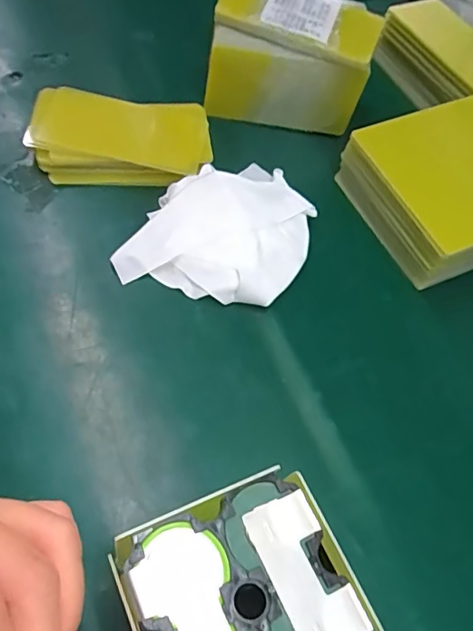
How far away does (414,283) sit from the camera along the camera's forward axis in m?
0.432

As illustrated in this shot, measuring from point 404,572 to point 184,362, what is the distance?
19.4 cm

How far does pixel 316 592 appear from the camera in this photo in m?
0.168

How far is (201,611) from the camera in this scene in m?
0.158

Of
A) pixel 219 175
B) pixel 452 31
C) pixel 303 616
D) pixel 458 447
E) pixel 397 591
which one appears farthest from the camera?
pixel 452 31

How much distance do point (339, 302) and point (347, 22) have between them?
24.1 cm

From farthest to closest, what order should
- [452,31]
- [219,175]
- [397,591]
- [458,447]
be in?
[452,31], [219,175], [458,447], [397,591]

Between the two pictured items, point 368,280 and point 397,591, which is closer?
point 397,591

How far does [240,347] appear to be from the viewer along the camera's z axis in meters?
0.369

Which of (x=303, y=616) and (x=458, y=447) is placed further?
(x=458, y=447)

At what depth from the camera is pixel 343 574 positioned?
173 mm

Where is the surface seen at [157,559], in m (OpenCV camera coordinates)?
(-0.027, 0.082, 0.163)

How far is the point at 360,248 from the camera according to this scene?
446 mm

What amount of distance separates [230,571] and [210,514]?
20 millimetres

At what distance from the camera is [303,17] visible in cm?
44.6

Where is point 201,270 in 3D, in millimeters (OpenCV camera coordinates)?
(-28, -33, 383)

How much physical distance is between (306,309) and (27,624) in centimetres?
30.2

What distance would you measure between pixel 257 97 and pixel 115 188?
15.4 centimetres

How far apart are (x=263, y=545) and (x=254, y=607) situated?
0.065 feet

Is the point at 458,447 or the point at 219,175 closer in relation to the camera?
the point at 458,447

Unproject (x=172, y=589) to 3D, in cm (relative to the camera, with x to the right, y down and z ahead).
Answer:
(-2.1, 9.0, 15.9)

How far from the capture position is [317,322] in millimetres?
393

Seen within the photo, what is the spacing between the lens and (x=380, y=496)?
340 mm
